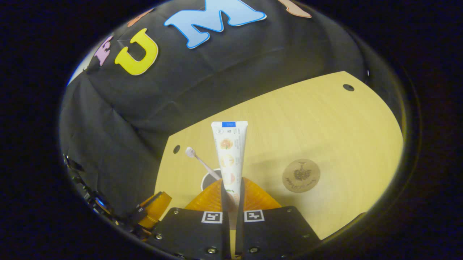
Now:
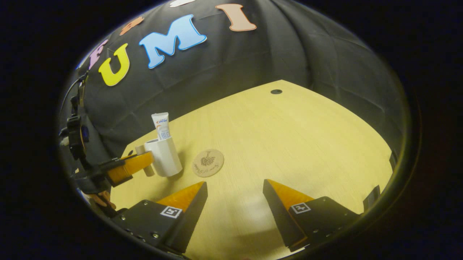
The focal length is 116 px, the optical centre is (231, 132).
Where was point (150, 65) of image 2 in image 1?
[190, 45]
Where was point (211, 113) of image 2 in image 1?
[285, 105]
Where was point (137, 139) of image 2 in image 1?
[182, 130]
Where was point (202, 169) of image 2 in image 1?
[297, 184]
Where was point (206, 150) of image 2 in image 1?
[298, 159]
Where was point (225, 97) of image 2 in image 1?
[292, 84]
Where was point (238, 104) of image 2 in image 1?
[315, 98]
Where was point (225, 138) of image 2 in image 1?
[316, 145]
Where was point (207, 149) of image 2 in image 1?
[299, 158]
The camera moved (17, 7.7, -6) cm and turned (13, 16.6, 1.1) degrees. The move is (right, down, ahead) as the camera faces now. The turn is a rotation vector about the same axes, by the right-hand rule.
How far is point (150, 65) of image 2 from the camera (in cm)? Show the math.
Match in image 1: (190, 45)
Lens distortion: too large to triangulate
Estimated depth ≈ 41.0 cm
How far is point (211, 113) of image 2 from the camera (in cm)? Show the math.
Match in image 1: (285, 105)
Lens distortion: too large to triangulate
Estimated depth ≈ 51.1 cm
